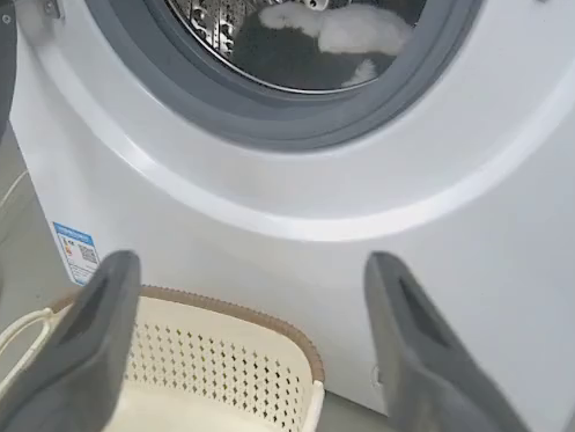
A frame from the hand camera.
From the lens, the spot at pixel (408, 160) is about 18.4 inches away.
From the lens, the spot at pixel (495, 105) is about 16.3 inches away.
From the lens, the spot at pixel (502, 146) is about 16.7 inches away.
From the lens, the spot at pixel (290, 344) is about 22.2 inches away.
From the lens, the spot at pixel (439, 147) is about 17.7 inches away.
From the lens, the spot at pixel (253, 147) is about 21.0 inches away.
